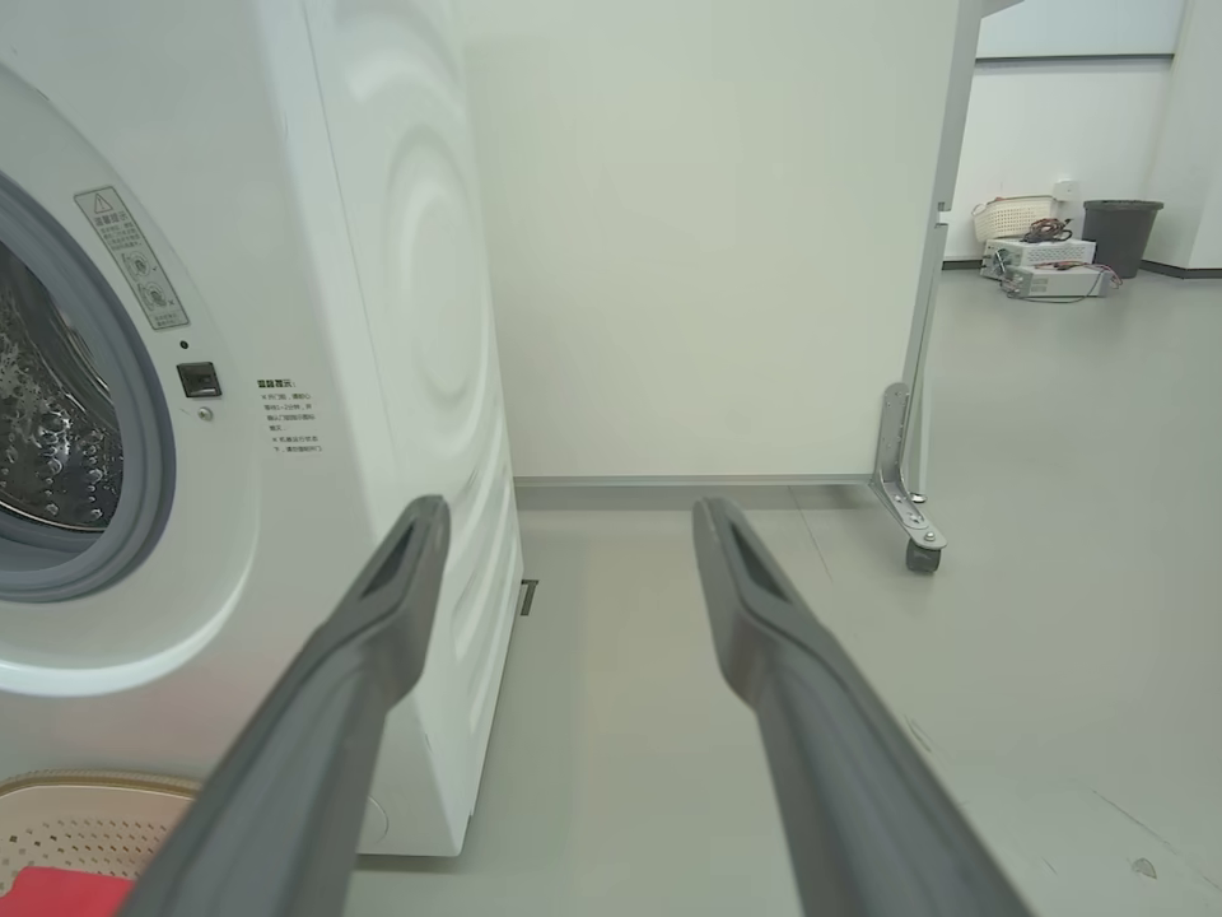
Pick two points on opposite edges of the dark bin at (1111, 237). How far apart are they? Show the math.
Physical size ≈ 28.4 cm
Opposite edges: (1081, 235), (1147, 241)
Apparent size = √((1147 - 1081)² + (241 - 235)²) = 66 px
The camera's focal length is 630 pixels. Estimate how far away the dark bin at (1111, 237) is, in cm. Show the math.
Depth = focal length · physical size / apparent size = 630 · 28.4 / 66 = 271.1 cm
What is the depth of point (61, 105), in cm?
29.7
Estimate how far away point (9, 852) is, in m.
0.51
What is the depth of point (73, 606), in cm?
46.9
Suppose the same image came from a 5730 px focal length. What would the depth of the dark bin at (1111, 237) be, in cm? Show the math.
Depth = focal length · physical size / apparent size = 5730 · 28.4 / 66 = 2465.6 cm
